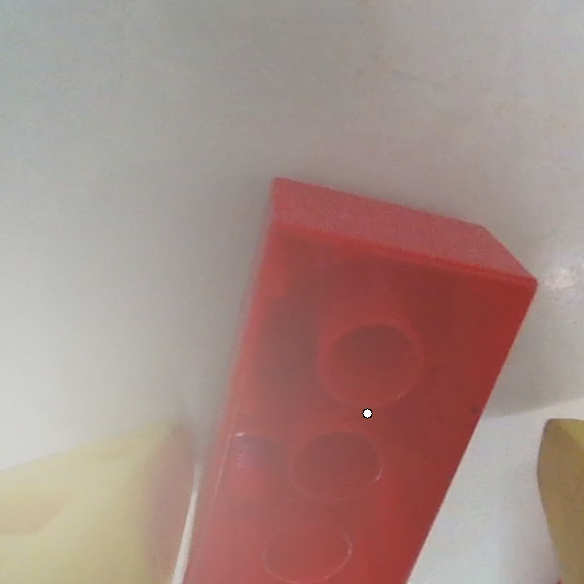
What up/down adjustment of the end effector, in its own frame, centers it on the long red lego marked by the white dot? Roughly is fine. up: 0.02m
